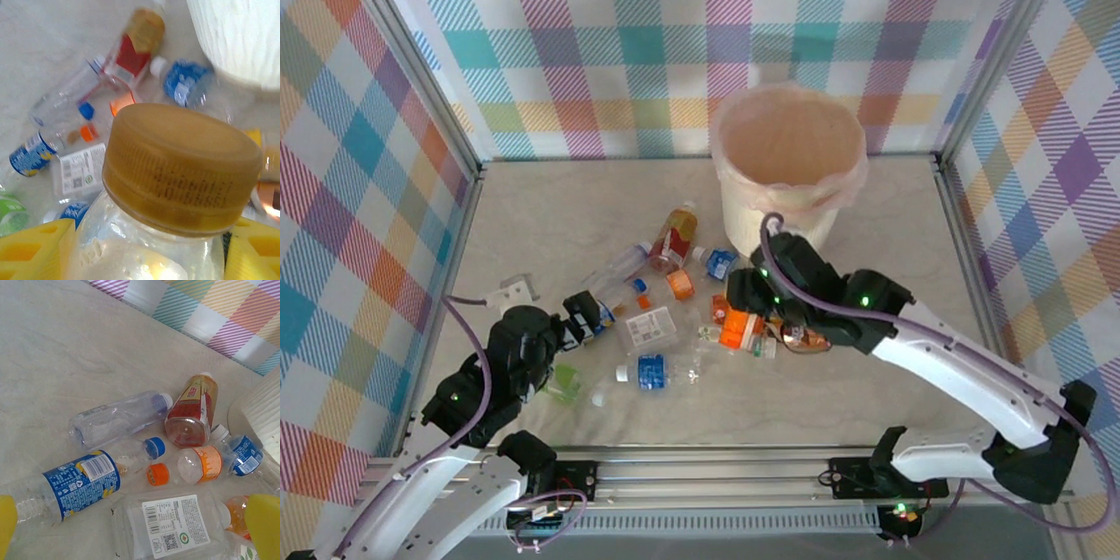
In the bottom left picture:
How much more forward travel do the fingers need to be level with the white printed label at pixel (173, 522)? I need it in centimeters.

Around 12.6 centimeters

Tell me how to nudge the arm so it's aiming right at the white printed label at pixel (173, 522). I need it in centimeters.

Right 5.4 centimeters, then down 15.9 centimeters

